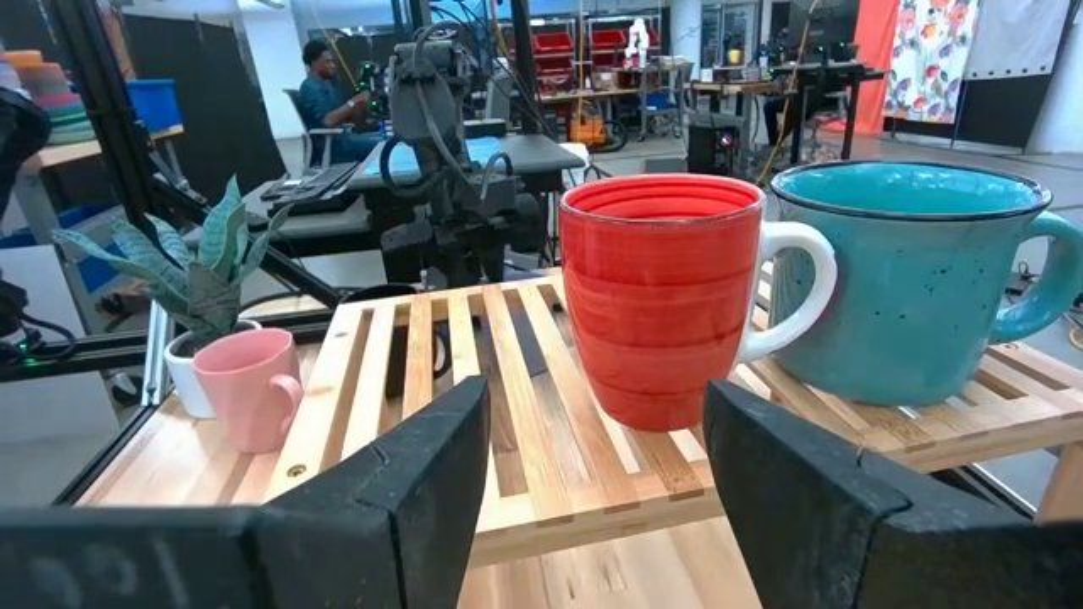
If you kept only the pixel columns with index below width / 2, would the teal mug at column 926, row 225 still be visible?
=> no
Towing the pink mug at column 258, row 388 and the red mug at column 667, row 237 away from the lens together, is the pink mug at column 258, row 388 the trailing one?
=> no
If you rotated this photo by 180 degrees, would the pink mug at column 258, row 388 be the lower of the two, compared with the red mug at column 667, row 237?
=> no
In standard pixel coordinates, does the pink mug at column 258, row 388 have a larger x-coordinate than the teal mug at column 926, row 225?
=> no
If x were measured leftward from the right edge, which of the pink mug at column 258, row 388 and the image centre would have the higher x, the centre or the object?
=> the object
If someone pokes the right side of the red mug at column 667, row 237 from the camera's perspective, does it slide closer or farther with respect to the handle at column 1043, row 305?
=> farther
